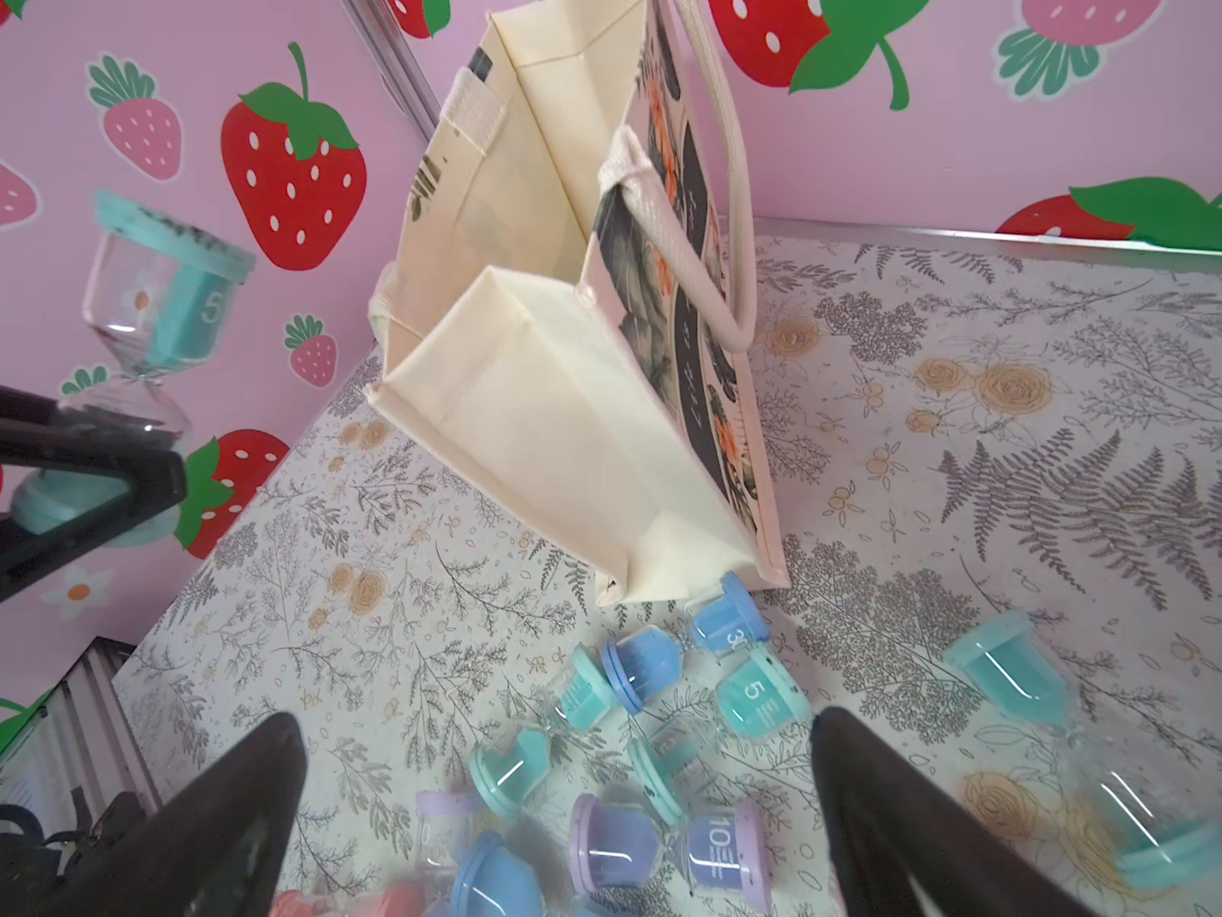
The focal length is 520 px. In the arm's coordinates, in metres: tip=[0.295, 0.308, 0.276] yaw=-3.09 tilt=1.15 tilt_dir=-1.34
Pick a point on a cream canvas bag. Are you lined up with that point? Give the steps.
Cream canvas bag: pixel (565, 323)
Spot straight below the gripper: (724, 830)
Offset right in the image ≈ -0.004 m
Offset up in the image ≈ 0.132 m
Image right, in the arm's axes = (cos(yaw), sin(yaw)) = (cos(-3.09), sin(-3.09)) = (-0.999, -0.052)
Image up, in the arm's axes = (-sin(yaw), cos(yaw)) = (0.052, -0.999)
Move = offset right * image right + offset up * image up = -0.004 * (-0.999, -0.052) + 0.132 * (0.052, -0.999) = (0.011, -0.132) m
New position = tip + move = (0.295, 0.308) + (0.011, -0.132) = (0.306, 0.176) m
Distance to move = sqrt(0.011^2 + (-0.132)^2) = 0.132 m
Lined up (within 0.02 m)? 0.132 >= 0.02, so no
